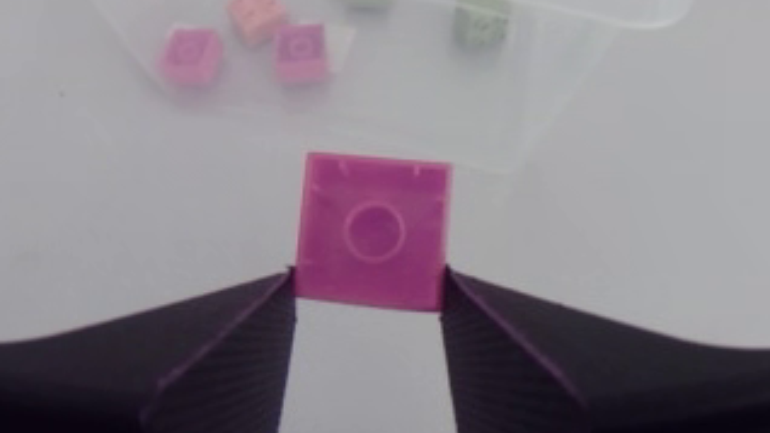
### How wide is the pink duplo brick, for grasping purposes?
2.9 cm.

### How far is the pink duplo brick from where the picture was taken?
11.0 cm.

